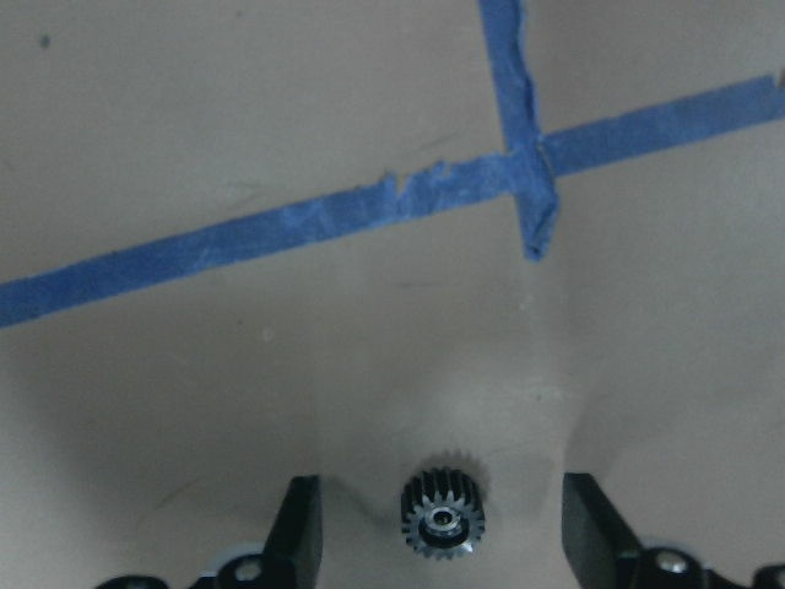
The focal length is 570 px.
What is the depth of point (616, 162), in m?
0.129
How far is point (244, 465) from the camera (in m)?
0.151
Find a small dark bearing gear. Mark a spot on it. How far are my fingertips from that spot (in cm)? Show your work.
Where the fingertips would meet: pixel (439, 500), depth ≈ 16.0 cm
Small dark bearing gear: pixel (443, 518), depth ≈ 15.1 cm
Forward = object depth − fingertip depth = 15.1 − 16.0 = -0.9 cm
Right of the fingertips ≈ 0.0 cm
Down from the fingertips ≈ 0.1 cm
Straight-line distance = √(forward² + right² + down²) = √((-0.9)² + 0.0² + 0.1²) = 0.9 cm
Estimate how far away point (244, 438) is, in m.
0.149
